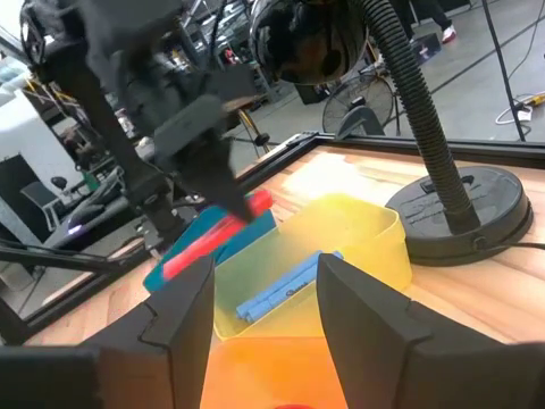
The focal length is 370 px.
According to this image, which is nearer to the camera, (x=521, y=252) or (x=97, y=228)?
(x=521, y=252)

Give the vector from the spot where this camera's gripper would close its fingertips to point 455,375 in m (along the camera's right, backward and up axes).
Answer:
(0.026, 0.057, -0.004)

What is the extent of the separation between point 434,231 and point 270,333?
176 mm

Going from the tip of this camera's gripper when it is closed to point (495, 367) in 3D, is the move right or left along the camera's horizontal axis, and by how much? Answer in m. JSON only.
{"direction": "right", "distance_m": 0.028}

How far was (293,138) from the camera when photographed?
88.5 centimetres

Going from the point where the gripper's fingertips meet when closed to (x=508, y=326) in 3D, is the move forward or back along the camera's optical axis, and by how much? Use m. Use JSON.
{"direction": "forward", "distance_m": 0.162}

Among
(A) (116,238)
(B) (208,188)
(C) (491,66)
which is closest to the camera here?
(B) (208,188)

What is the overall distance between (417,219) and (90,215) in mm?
983

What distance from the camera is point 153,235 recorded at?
2.469 feet

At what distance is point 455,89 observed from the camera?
11.055ft

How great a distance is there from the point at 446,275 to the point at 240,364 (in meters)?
0.193

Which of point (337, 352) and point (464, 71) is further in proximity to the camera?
point (464, 71)

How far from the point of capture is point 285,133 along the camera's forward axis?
472.9cm

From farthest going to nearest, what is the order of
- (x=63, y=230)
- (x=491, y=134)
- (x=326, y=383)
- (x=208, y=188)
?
(x=491, y=134), (x=63, y=230), (x=208, y=188), (x=326, y=383)

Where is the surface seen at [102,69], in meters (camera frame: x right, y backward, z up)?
(-0.141, -0.292, 0.112)

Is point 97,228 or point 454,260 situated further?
point 97,228

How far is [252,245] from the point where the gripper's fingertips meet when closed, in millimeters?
304

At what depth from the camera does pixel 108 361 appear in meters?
0.034

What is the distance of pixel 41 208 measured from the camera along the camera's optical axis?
5039 millimetres

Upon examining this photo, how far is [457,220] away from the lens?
0.339 meters

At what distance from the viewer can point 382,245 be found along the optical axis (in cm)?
31.7

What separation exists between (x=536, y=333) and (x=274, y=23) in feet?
1.127

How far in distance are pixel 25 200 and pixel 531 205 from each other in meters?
5.980

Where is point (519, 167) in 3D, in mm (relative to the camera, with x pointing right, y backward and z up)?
(262, -422, 39)

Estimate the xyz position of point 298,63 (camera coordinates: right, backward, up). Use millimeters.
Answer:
(25, -386, 146)

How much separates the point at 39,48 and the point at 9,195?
5.571 m

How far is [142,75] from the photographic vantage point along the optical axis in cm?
29.5
